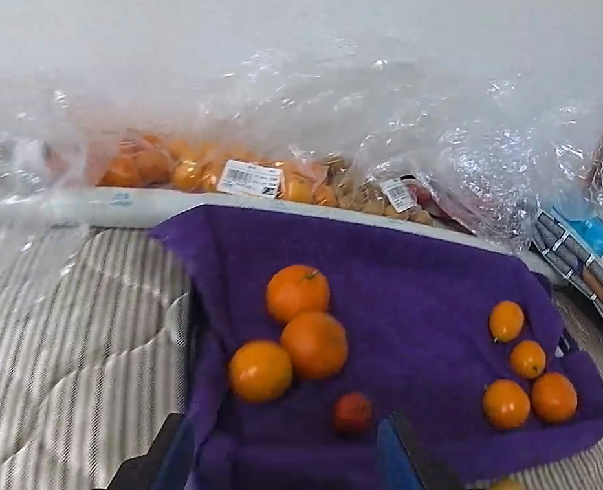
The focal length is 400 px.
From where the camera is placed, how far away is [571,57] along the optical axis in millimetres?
472

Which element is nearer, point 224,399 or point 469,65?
point 224,399

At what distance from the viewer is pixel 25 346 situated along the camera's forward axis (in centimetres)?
20.2

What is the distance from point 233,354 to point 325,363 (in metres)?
0.054

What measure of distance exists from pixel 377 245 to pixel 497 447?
0.650ft

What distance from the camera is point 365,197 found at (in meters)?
0.403

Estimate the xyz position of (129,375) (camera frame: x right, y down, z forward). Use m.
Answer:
(-0.101, 0.074, 0.209)

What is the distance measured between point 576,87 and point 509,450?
0.597m

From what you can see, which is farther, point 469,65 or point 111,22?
point 469,65

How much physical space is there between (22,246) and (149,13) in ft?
0.885

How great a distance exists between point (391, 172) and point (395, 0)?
0.716 feet

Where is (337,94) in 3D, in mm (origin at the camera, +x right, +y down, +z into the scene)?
(41, -171, 425)

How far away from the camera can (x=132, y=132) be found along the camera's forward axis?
0.391 meters

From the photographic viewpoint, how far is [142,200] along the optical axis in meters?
0.305

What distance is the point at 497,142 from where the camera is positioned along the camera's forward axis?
15.80 inches

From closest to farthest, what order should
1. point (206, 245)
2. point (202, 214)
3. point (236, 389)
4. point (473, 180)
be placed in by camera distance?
point (236, 389) → point (206, 245) → point (202, 214) → point (473, 180)

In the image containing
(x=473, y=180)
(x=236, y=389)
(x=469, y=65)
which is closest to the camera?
(x=236, y=389)

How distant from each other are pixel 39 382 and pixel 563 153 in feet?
1.634

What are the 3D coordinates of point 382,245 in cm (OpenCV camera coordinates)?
(7.0, -0.1, 34.3)

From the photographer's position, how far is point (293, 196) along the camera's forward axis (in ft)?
1.239

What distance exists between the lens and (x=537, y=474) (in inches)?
8.30

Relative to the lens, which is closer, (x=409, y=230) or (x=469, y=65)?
(x=409, y=230)

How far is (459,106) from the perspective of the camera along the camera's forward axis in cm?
42.2
